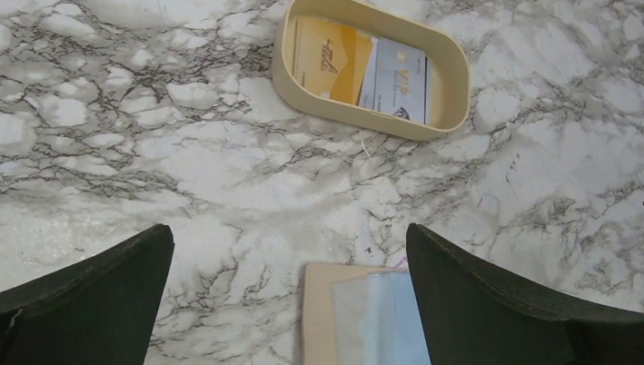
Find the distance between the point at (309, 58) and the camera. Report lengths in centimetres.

The point at (309, 58) sits about 35.3 cm away.

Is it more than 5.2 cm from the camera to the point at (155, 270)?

Yes

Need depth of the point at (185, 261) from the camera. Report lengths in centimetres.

Looks like 29.5 cm.

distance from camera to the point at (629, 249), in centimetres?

The point at (629, 249) sits about 50.8 cm away.

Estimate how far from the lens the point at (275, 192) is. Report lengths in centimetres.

33.2 cm.

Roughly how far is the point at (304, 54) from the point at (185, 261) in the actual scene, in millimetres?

Around 204 mm, point to point.

